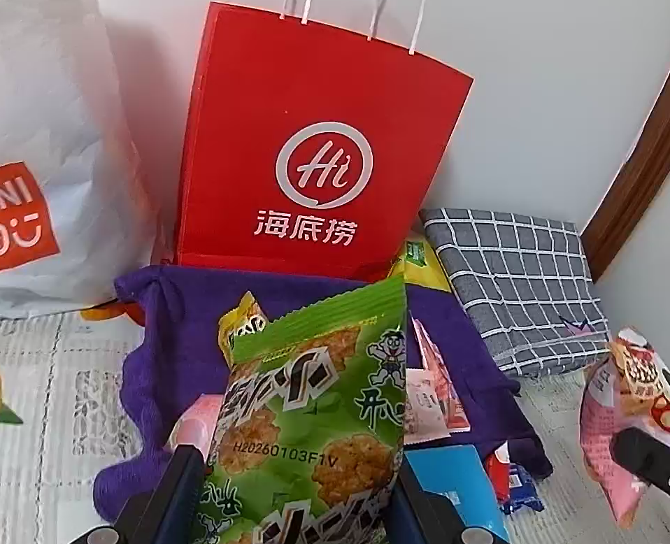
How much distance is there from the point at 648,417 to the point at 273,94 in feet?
1.03

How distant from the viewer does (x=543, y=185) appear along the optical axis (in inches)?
23.65

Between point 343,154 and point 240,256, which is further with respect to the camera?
point 240,256

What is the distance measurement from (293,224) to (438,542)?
0.34 metres

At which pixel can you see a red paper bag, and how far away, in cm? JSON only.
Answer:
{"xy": [314, 141], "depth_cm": 34.1}

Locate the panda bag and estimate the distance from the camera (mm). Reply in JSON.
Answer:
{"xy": [629, 414], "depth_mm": 153}

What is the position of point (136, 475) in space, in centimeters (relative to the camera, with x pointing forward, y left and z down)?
(21.1, 11.6, 11.6)

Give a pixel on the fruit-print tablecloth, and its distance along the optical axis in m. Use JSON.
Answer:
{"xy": [17, 491], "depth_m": 0.196}

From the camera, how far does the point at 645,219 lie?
617 mm

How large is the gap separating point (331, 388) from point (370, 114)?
0.944 feet

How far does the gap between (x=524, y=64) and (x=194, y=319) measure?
0.49 metres

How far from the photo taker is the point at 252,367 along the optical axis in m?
0.12

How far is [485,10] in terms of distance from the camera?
0.40 meters

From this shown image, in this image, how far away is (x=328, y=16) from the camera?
14.56 inches

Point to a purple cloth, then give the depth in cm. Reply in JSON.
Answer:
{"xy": [170, 351], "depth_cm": 32.5}

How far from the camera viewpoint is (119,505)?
8.15 inches

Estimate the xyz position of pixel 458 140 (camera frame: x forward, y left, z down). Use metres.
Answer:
(0.511, -0.156, -0.168)

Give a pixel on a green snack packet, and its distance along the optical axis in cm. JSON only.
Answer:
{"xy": [307, 463], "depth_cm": 9.2}

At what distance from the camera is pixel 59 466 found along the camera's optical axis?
22.3 cm

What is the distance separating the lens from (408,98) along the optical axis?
0.34m
